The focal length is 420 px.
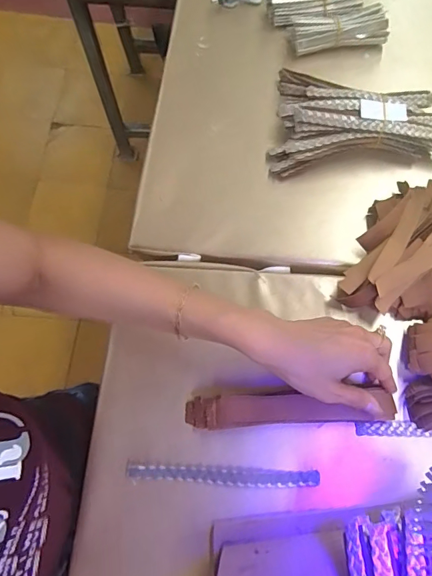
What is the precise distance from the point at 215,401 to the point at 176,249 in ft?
0.559

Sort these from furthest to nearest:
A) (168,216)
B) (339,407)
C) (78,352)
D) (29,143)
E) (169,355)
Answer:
(29,143) > (78,352) > (168,216) > (169,355) > (339,407)

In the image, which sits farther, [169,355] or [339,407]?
[169,355]

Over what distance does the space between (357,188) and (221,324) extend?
247mm

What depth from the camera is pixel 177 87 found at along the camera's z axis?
1.755 ft

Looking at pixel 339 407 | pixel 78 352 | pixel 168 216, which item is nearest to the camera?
pixel 339 407

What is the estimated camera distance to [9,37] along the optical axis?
1.451 metres

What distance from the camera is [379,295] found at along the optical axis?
1.269ft

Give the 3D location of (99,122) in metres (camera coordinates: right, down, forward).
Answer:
(-0.318, -0.493, 1.387)

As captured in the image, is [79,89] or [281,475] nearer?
[281,475]

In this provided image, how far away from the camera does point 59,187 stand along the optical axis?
1.336 metres

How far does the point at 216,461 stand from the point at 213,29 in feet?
1.661

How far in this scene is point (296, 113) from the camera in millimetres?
459

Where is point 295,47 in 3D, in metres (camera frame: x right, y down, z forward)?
(0.102, -0.293, 0.509)

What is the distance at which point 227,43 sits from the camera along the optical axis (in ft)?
1.778

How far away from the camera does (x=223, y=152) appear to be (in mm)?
508

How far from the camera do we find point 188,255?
46.9 cm

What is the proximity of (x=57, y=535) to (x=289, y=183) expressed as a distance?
15.70 inches

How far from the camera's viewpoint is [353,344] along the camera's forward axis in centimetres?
33.9

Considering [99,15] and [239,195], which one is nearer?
[239,195]

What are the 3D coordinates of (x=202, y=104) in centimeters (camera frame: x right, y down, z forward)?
(-0.8, -21.9, 52.5)

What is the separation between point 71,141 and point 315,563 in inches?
50.96

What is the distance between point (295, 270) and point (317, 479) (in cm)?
21.1
